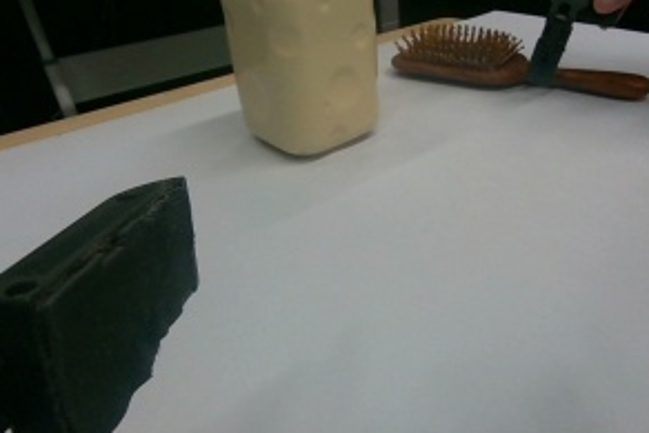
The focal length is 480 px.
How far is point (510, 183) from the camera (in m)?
0.302
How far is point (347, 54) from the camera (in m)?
0.317
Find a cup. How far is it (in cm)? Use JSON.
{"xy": [305, 56], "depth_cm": 29.8}
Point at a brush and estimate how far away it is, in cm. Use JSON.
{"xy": [461, 52], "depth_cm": 45.4}
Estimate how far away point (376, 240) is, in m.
0.256
